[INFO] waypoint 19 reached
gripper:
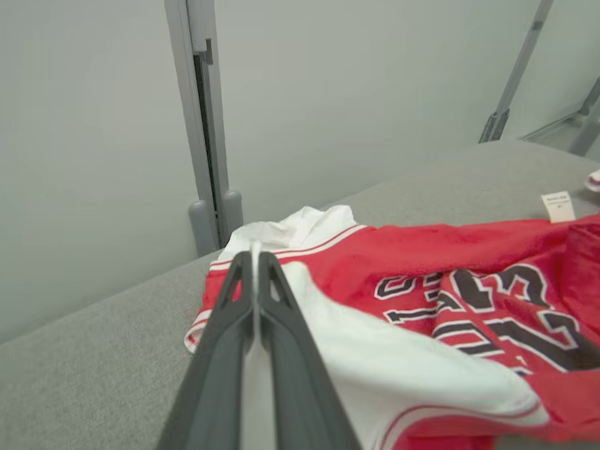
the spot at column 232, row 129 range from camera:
537 mm
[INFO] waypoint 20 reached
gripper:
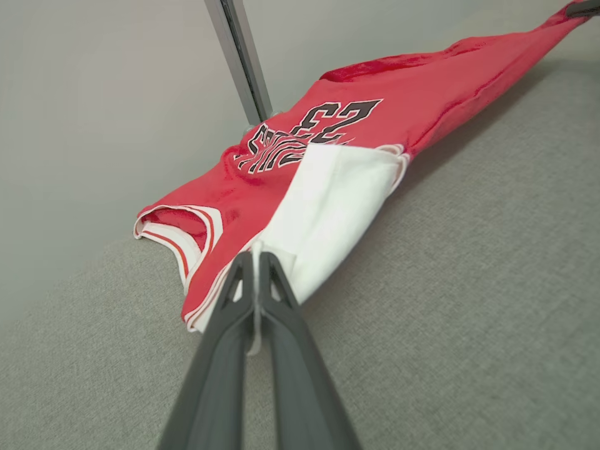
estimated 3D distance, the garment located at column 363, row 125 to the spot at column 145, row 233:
241 mm
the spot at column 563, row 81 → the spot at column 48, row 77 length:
649 mm
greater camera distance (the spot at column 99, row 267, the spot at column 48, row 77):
the spot at column 48, row 77
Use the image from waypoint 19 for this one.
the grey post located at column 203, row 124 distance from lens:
498 mm
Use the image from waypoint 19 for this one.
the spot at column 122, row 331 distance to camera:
209 mm
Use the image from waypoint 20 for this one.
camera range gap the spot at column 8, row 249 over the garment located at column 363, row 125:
181 mm
